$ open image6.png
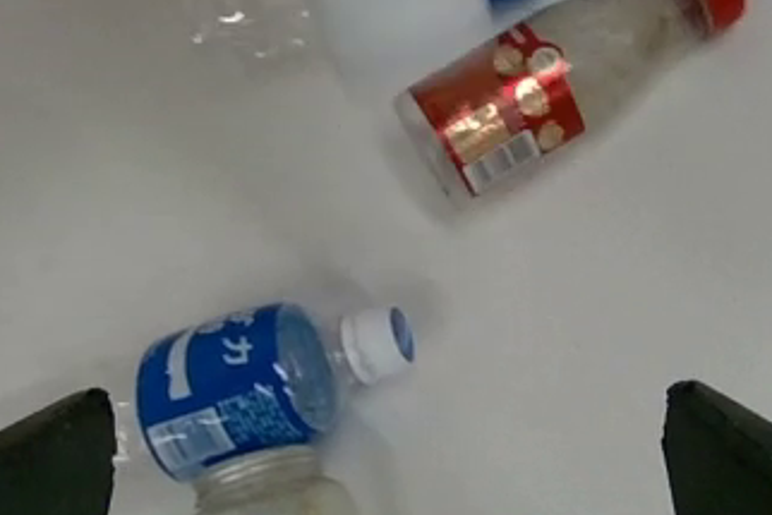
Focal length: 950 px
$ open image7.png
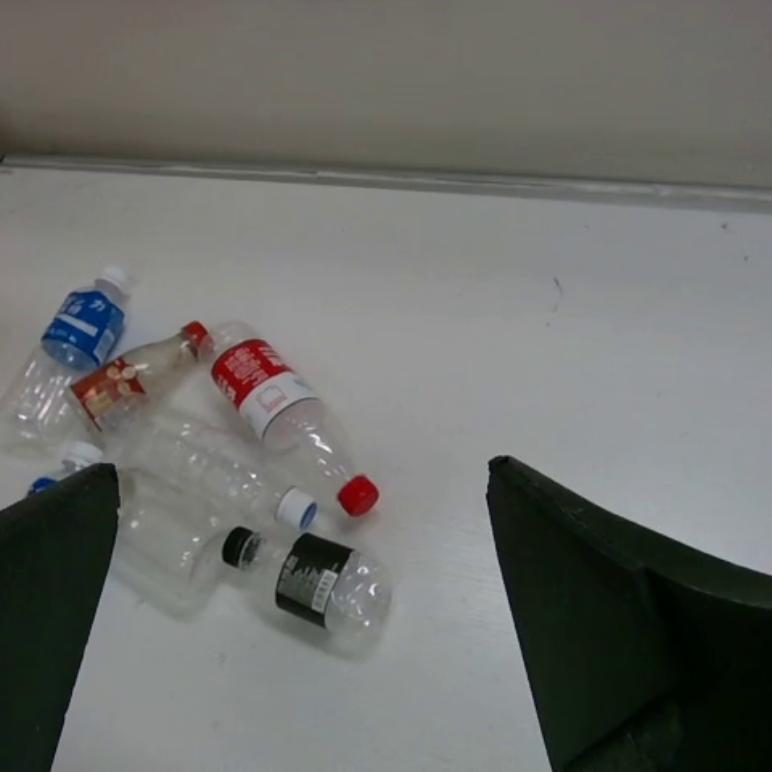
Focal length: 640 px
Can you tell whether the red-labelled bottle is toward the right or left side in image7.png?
left
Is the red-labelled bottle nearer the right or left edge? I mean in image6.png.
right
